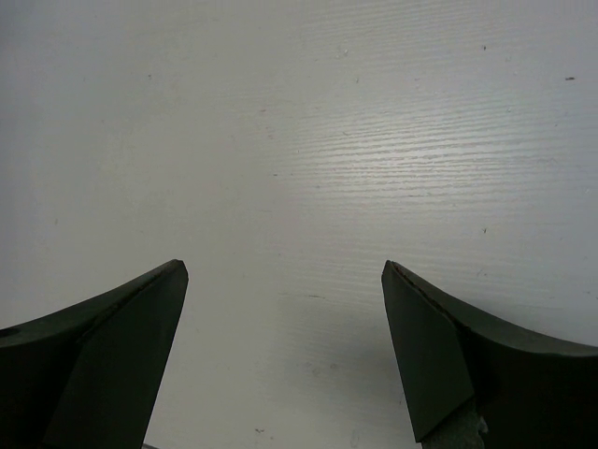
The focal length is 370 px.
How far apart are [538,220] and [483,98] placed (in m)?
0.081

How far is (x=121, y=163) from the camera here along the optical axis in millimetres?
350

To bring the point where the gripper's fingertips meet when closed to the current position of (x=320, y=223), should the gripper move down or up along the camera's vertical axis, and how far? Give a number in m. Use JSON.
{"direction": "up", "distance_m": 0.022}

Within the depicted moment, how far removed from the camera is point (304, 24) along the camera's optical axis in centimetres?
27.4

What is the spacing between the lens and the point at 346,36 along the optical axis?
261 millimetres

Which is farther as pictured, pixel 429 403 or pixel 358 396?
pixel 358 396

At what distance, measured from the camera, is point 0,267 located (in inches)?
16.87

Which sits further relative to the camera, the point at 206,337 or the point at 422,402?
the point at 206,337

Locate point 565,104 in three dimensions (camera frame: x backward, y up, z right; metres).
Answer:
(-0.208, 0.072, 0.153)

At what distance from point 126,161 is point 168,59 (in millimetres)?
102

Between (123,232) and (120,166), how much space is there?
6.3cm

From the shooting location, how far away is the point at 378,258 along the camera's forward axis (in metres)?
0.251

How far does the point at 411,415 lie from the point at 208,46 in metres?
0.310

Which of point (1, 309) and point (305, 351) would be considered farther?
point (1, 309)

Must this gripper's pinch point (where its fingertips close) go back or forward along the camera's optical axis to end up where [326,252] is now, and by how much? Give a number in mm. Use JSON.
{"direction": "forward", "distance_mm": 117}

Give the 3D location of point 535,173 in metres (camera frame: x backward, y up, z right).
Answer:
(-0.214, 0.033, 0.140)

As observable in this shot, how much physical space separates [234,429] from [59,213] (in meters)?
0.286

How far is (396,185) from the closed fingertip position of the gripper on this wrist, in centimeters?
12.9

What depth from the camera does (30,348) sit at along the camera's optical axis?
65 mm

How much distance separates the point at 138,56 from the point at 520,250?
35.6 centimetres

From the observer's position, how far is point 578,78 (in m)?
0.206

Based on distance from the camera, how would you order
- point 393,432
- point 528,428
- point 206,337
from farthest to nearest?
point 206,337, point 393,432, point 528,428

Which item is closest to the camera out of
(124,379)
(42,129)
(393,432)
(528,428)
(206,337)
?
(528,428)

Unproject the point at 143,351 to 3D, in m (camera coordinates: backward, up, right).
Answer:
(-0.110, -0.037, -0.047)

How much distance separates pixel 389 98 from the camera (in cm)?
24.8

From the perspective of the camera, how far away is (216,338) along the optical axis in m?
0.306

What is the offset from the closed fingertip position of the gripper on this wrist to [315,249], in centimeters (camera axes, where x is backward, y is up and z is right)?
(-12.0, 0.3, 1.8)
